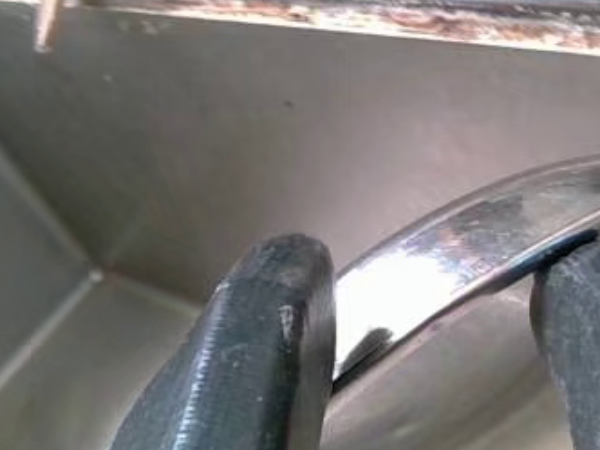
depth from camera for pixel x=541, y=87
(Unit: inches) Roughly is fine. ~7 inches
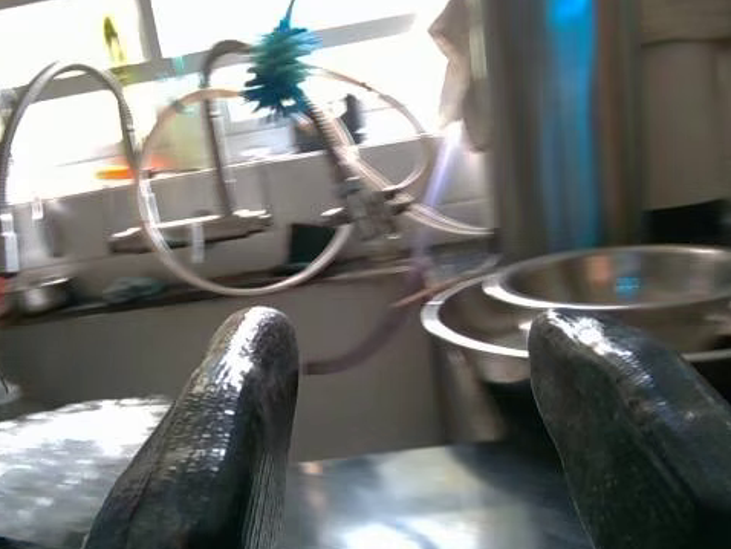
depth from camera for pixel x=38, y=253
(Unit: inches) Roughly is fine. ~29 inches
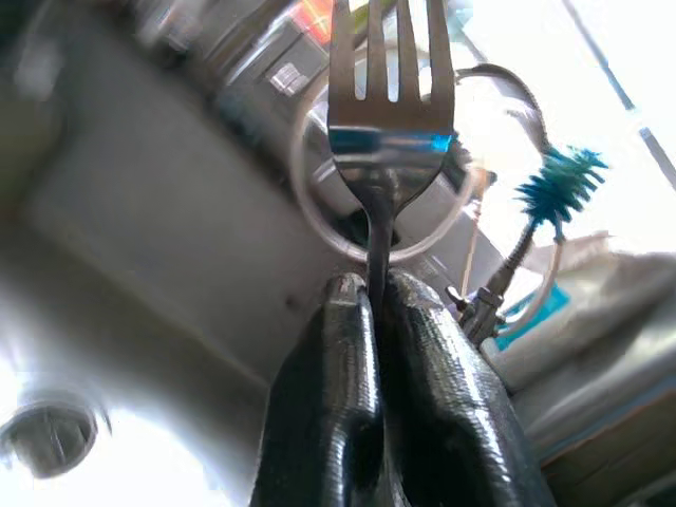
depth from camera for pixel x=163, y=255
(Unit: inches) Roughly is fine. ~20 inches
